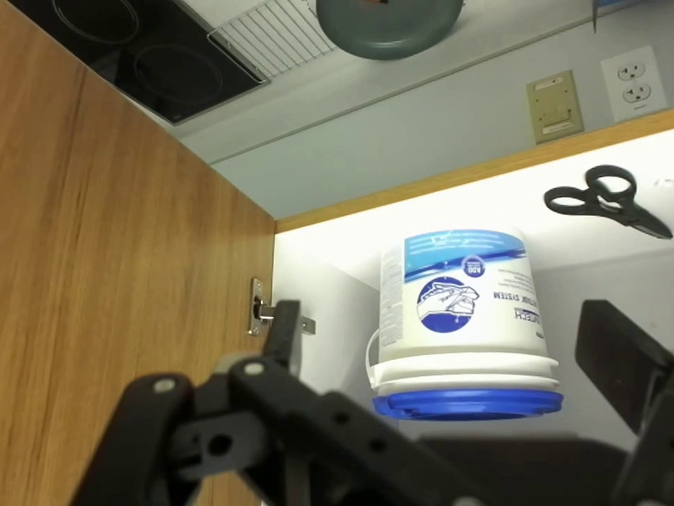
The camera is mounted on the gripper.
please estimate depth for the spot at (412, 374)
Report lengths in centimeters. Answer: approx. 44.5 cm
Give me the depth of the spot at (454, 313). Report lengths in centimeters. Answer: approx. 45.1 cm
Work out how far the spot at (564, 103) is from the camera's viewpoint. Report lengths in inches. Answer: approx. 32.1 in
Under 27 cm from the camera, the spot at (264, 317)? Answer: no
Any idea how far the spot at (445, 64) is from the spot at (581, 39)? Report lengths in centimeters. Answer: approx. 23.0 cm
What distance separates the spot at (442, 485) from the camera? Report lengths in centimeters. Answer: approx. 7.4 cm
